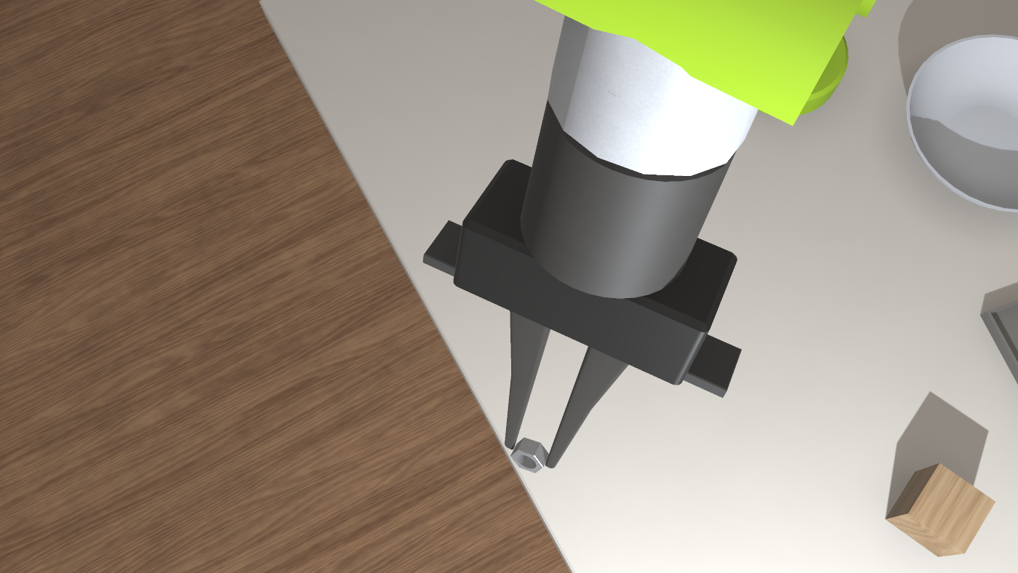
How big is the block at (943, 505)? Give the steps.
Physical size ≈ 6.4 cm
Edge pixels: (919, 542), (962, 479)
Size in pixels = √((962 - 919)² + (542 - 479)²) = 76 px
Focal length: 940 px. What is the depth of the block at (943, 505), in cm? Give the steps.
Distance = focal length × physical size / size in pixels = 940 × 6.4 / 76 = 79.2 cm
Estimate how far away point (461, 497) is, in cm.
140.5
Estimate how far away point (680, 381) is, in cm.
36.2
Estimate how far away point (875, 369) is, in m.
0.829
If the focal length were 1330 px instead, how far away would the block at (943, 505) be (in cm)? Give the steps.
Distance = focal length × physical size / size in pixels = 1330 × 6.4 / 76 = 112.0 cm
